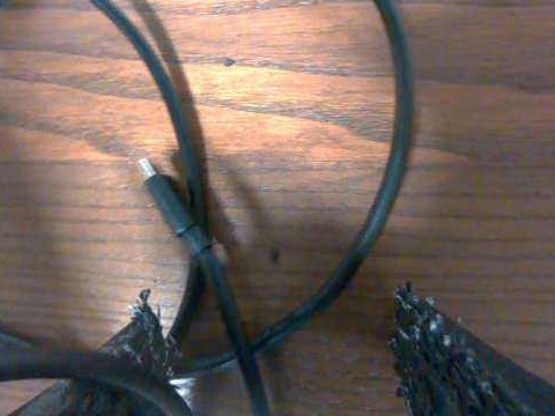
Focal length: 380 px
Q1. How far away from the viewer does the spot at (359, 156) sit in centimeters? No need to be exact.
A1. Roughly 11 cm.

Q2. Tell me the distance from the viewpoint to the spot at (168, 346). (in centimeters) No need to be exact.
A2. 11 cm or so.

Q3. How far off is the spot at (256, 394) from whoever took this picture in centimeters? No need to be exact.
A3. About 10 cm.

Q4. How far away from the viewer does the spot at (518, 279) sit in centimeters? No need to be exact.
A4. Estimated at 9 cm.

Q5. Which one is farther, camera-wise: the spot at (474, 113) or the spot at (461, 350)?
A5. The spot at (474, 113) lies farther out.

